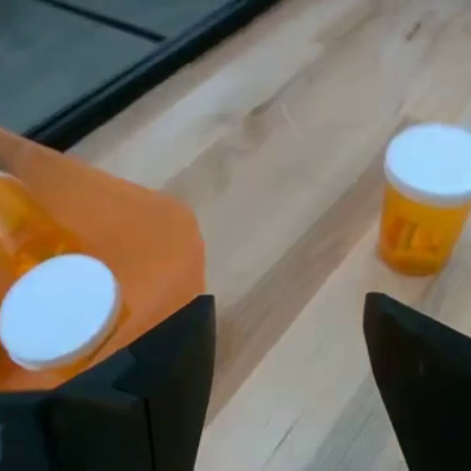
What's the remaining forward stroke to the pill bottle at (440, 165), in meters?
Around 0.085 meters.

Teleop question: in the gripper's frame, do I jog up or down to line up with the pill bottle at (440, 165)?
Up.

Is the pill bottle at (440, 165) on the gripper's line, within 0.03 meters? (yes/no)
No.

